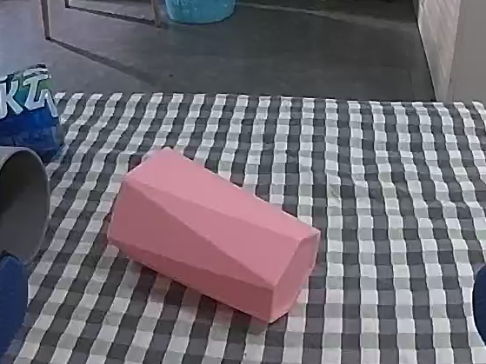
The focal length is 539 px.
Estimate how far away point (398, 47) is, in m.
1.851
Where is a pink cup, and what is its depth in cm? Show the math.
Position in the image: (215, 245)
Endpoints: (120, 187), (304, 287)
Span in the image = √((304 − 120)² + (287 − 187)²) = 209 px
Physical span ≈ 10.5 cm
Distance from the camera = focal length × physical span ÷ span in the image = 539 × 10.5 ÷ 209 = 27.1 cm
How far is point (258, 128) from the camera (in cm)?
41.9
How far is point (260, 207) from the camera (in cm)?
26.3
